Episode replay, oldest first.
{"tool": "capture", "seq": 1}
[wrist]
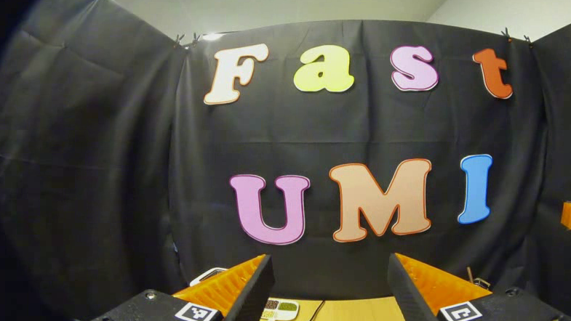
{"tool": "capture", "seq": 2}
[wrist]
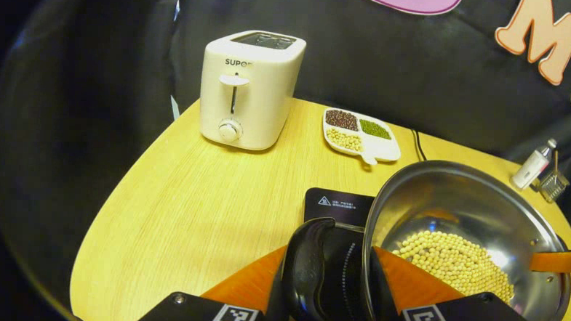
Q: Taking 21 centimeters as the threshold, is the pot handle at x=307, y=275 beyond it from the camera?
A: No
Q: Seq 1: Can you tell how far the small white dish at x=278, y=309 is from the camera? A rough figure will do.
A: Approx. 70 centimeters
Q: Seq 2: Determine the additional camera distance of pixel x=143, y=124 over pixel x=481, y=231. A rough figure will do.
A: Approx. 33 centimeters
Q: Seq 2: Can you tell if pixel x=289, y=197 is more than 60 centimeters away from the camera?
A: No
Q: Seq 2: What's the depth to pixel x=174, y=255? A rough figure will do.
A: Approx. 19 centimeters
